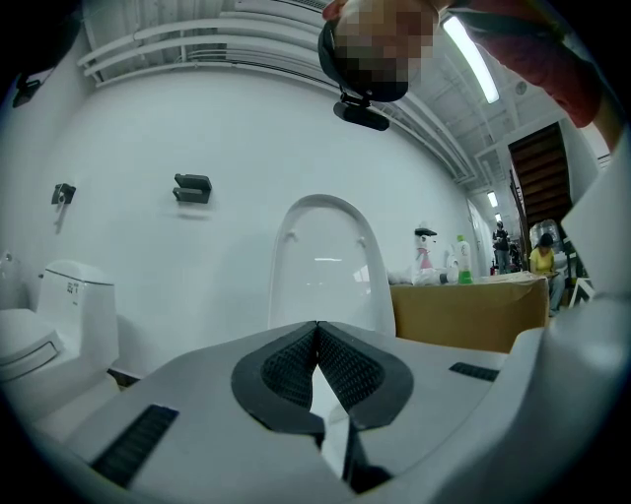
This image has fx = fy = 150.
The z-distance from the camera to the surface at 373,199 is 110 cm.
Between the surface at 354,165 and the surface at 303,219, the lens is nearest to the surface at 303,219.
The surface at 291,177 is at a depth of 86 cm.
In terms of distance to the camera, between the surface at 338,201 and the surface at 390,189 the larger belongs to the surface at 390,189.
